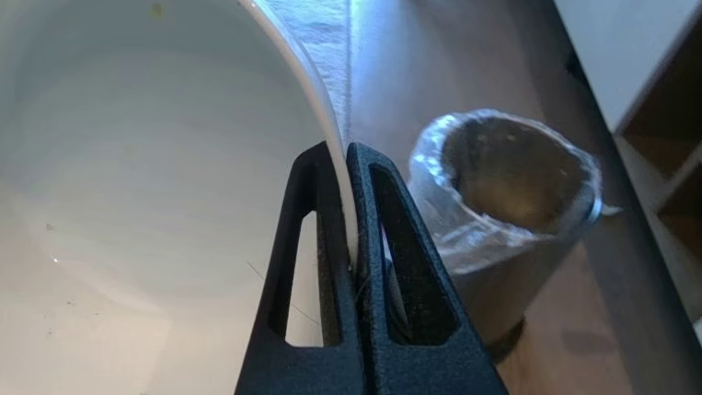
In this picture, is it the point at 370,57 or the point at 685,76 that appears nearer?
the point at 685,76

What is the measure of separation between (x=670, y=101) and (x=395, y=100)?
504 millimetres

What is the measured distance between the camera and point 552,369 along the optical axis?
916mm

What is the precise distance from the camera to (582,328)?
971mm

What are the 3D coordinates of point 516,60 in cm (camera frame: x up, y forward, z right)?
(32.5, 143.4, 38.7)

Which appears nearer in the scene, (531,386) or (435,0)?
(531,386)

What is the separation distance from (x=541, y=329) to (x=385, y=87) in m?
0.61

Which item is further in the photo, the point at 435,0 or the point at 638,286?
the point at 435,0

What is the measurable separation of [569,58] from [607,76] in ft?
0.85

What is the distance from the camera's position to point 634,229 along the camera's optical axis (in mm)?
1114

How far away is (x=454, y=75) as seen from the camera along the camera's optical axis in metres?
1.37

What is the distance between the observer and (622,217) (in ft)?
3.71

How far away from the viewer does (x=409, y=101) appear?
1285 mm

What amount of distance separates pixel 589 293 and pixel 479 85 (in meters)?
0.54

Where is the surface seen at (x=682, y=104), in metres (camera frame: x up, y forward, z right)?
(0.156, 1.037, 0.550)

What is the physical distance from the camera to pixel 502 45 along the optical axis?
1470 mm

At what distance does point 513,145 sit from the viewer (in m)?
0.78

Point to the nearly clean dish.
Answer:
(54, 163)
